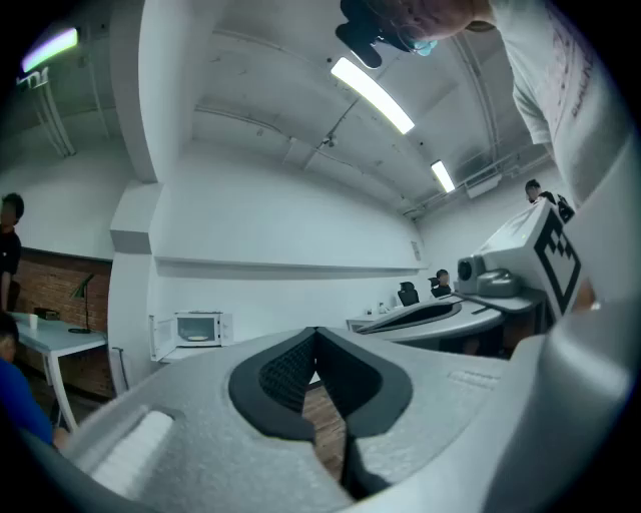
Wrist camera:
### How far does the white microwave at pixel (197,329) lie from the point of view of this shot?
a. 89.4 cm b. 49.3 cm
a.

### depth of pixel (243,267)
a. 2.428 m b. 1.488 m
b.

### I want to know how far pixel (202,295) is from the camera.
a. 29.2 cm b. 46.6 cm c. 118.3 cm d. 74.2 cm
c.

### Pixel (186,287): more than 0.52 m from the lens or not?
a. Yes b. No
a.

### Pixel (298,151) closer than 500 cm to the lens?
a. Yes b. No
a.

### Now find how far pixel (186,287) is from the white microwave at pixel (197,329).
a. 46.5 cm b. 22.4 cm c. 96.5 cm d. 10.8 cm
a.

